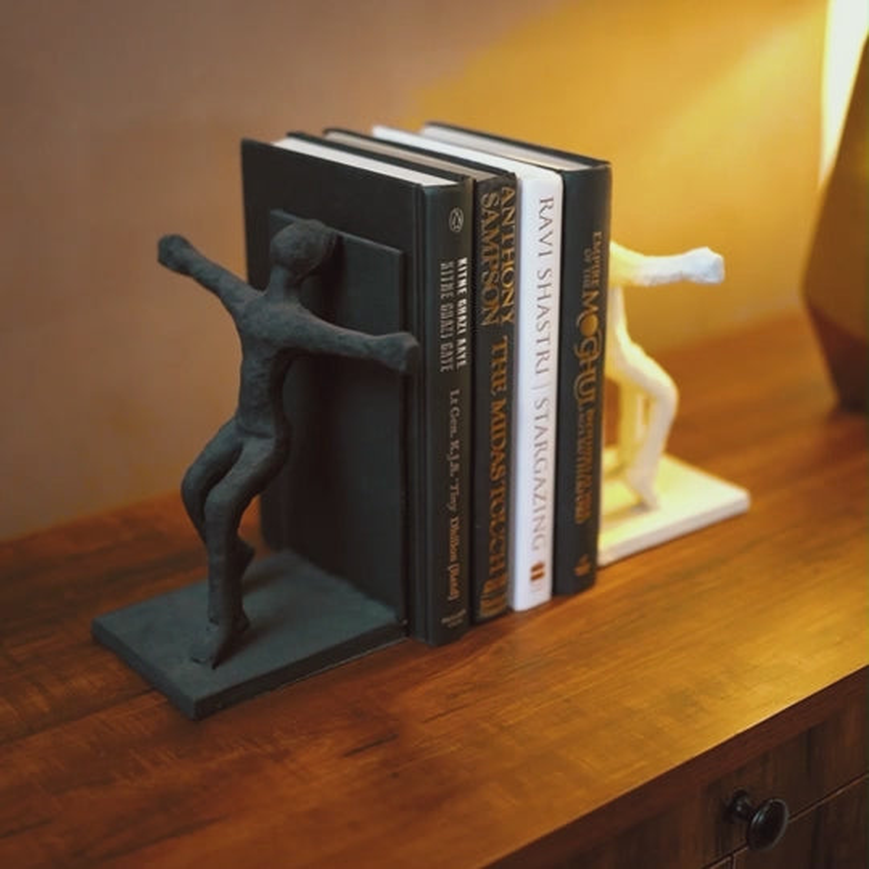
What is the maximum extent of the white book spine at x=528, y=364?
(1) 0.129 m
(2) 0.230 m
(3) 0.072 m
2
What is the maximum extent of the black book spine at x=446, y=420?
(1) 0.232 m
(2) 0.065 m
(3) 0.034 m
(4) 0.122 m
1
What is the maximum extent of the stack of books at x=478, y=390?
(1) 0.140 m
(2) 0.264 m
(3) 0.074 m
2
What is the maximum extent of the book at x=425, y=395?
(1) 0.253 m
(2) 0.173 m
1
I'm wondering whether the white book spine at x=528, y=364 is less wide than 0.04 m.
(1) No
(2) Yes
2
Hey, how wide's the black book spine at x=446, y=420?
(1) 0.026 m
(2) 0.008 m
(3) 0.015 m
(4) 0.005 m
1
